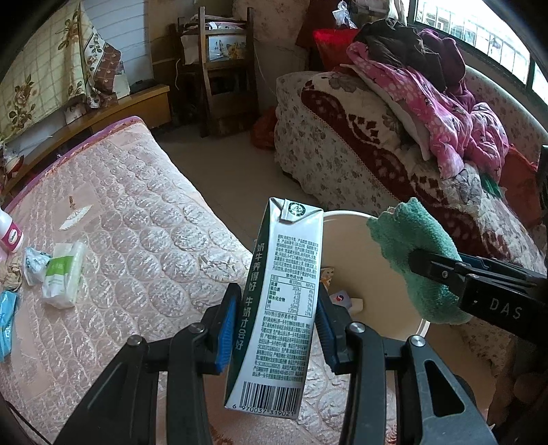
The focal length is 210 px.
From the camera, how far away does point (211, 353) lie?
2.66 inches

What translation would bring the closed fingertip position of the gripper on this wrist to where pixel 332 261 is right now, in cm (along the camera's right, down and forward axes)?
(12.8, 2.2, 31.2)

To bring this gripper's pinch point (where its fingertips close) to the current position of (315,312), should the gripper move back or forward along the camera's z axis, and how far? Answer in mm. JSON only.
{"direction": "back", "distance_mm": 35}

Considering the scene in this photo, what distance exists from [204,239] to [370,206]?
57.3 centimetres

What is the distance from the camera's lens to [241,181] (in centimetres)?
96.8

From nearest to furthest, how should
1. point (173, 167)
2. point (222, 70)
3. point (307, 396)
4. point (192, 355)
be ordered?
1. point (192, 355)
2. point (307, 396)
3. point (173, 167)
4. point (222, 70)

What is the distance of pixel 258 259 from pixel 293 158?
825 mm

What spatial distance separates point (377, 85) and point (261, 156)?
754 millimetres

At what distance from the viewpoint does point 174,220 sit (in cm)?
21.3

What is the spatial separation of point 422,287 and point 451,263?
0.032 metres

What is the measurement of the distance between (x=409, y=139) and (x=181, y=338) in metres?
0.689

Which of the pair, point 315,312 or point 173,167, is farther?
point 173,167

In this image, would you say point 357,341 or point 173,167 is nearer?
point 357,341

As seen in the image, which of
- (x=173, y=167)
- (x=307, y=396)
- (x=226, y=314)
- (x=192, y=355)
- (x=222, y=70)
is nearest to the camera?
(x=192, y=355)

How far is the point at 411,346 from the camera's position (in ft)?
0.198

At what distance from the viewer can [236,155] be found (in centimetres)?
110.9

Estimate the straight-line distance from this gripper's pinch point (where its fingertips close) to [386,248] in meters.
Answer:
0.097

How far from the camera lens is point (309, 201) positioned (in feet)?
2.926

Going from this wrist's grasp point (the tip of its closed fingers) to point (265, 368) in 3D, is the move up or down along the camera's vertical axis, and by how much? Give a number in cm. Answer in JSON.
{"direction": "down", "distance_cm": 2.3}

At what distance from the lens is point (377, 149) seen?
491 millimetres

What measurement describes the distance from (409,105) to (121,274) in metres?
0.689

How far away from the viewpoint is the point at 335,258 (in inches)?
17.13

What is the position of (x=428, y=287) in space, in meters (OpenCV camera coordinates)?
(0.117, 0.039, 0.124)

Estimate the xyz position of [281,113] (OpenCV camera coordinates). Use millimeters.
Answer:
(30, -494, 753)

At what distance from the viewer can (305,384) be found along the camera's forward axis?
124mm

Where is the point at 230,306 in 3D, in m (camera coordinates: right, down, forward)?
(-0.020, 0.034, 0.094)
